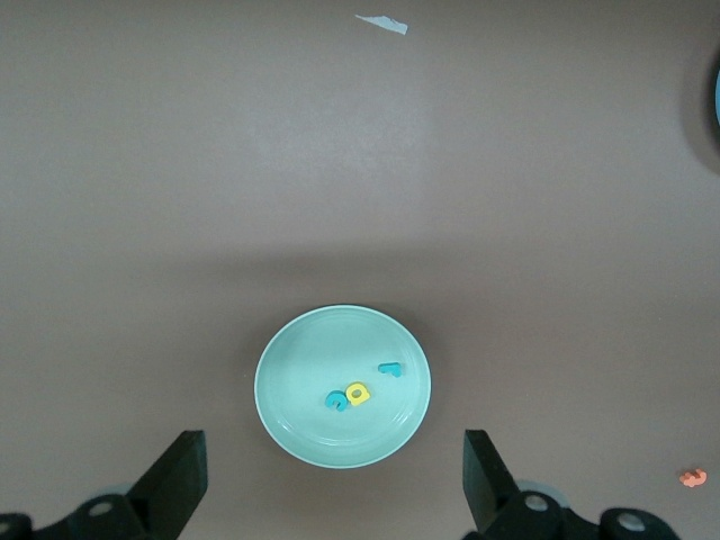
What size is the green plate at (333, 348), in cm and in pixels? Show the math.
Physical size ≈ 19.8 cm
Edges: (254, 386), (430, 386)
Apparent size = 430 − 254 = 176 px
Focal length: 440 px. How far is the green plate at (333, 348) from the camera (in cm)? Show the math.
Depth = focal length × physical size ÷ apparent size = 440 × 19.8 ÷ 176 = 49.5 cm
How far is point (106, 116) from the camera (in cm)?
44.3
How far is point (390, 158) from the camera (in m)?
0.471
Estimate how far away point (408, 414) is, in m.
0.512
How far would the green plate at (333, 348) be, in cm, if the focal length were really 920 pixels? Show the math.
Depth = focal length × physical size ÷ apparent size = 920 × 19.8 ÷ 176 = 103.5 cm
